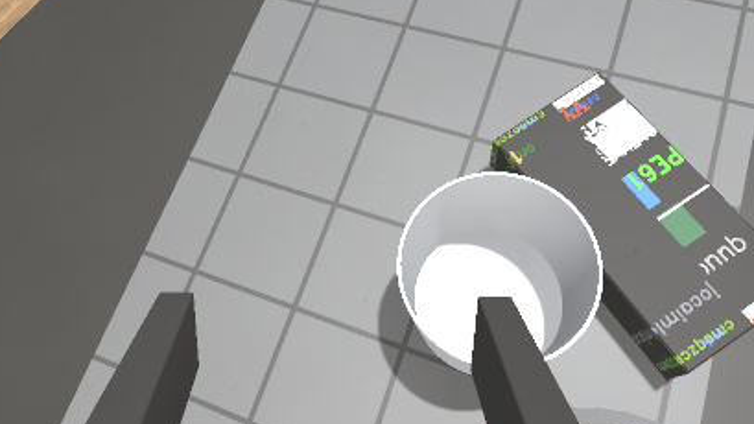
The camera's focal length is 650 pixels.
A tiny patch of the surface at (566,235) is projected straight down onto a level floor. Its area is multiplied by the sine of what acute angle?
2°
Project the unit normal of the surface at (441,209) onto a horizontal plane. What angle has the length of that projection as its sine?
88°
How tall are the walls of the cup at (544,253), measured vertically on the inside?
5.8 centimeters
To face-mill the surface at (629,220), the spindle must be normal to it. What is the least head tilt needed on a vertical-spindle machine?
0°
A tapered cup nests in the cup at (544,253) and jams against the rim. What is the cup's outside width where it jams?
6.2 centimeters
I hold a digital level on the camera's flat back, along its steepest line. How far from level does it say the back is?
19°
